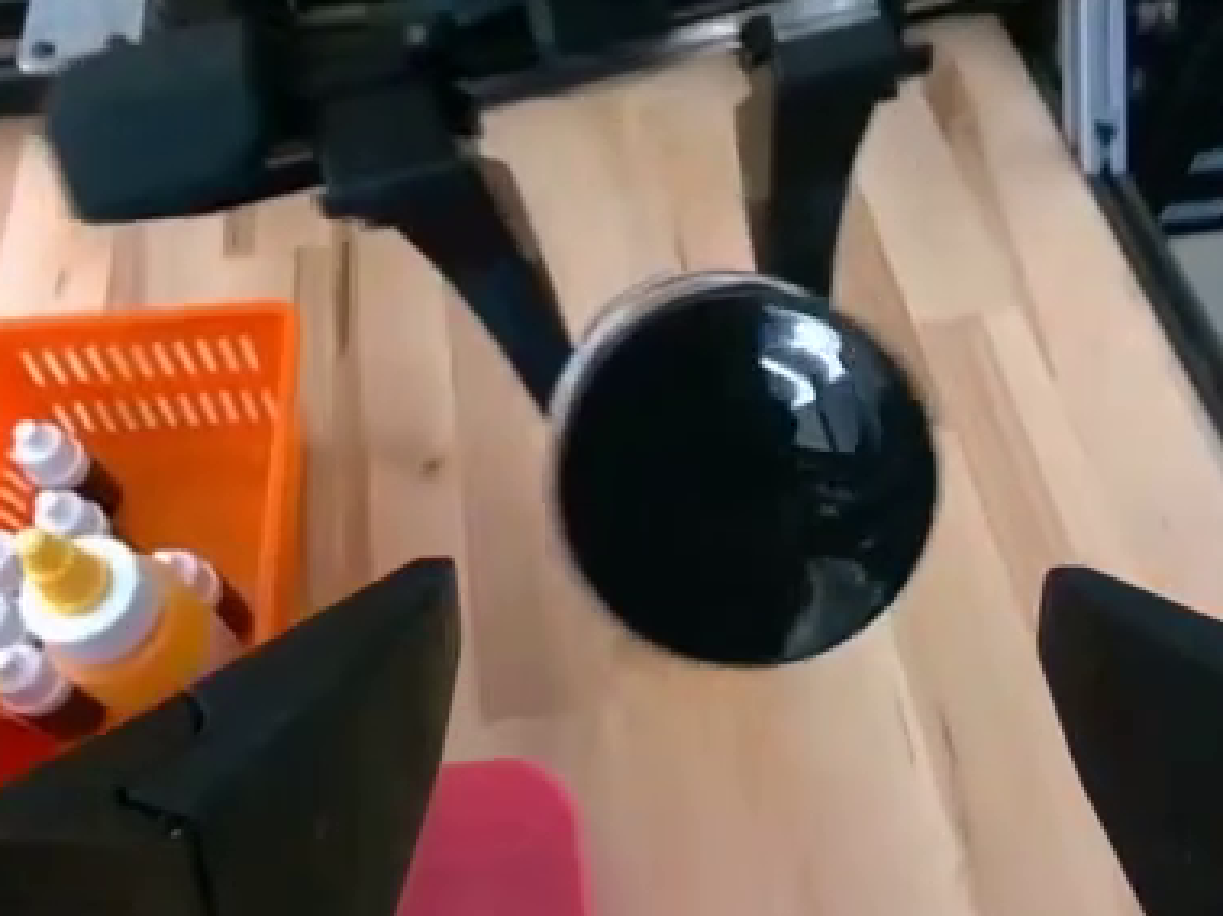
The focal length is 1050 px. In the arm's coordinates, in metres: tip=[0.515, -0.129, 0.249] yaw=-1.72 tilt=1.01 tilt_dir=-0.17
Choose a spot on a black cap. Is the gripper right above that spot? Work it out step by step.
Black cap: pixel (750, 478)
Spot straight below the gripper: (746, 642)
Offset right in the picture: about 0.001 m
Offset up in the picture: about 0.014 m
Picture right, in the arm's axes = (cos(yaw), sin(yaw)) = (cos(-1.72), sin(-1.72)) = (-0.149, -0.989)
Picture up, in the arm's axes = (-sin(yaw), cos(yaw)) = (0.989, -0.149)
Move = offset right * picture right + offset up * picture up = 0.001 * (-0.149, -0.989) + 0.014 * (0.989, -0.149) = (0.014, -0.003) m
Goal = tip + move = (0.515, -0.129) + (0.014, -0.003) = (0.529, -0.132) m
Length of the move = sqrt(0.014^2 + (-0.003)^2) = 0.014 m
Lined up (within 0.02 m)? 0.014 < 0.02, so yes
